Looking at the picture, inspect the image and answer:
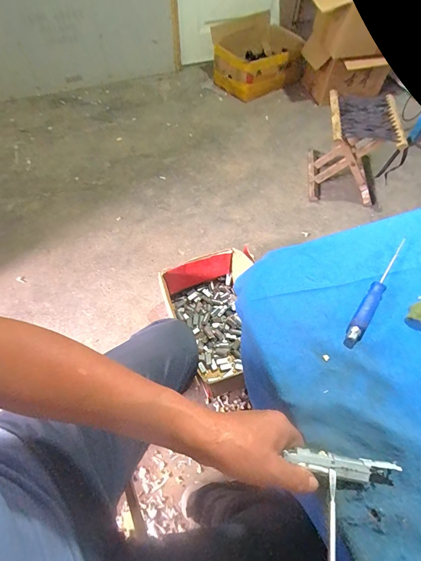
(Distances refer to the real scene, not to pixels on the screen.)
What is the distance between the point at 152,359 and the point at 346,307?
1.000ft

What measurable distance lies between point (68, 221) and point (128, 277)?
431 millimetres

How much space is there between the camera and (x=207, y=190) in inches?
56.37

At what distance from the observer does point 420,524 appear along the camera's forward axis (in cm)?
28.3

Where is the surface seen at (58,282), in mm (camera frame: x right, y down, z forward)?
(-565, 8, 1146)

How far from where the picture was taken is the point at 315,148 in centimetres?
158.6

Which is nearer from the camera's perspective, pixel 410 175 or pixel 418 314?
pixel 418 314

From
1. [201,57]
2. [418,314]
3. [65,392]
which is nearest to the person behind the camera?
[65,392]

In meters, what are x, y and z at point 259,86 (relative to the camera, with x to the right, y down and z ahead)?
(0.279, -1.097, 1.742)

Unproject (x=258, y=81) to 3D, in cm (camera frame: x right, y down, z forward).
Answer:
(26.5, -110.6, 171.6)

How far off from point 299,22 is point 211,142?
3.989ft

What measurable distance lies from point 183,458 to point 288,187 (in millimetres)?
1172

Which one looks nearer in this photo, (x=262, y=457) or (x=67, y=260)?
(x=262, y=457)

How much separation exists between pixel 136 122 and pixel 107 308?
1185 mm

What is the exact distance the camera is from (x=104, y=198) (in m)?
1.370

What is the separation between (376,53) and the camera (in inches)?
60.33

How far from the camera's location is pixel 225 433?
0.876ft

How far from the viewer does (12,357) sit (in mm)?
258

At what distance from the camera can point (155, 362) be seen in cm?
50.1

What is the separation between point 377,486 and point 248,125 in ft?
5.573

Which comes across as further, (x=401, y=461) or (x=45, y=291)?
(x=45, y=291)

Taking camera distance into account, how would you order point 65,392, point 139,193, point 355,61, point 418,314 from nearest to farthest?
point 65,392, point 418,314, point 139,193, point 355,61

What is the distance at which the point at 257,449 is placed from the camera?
269 mm
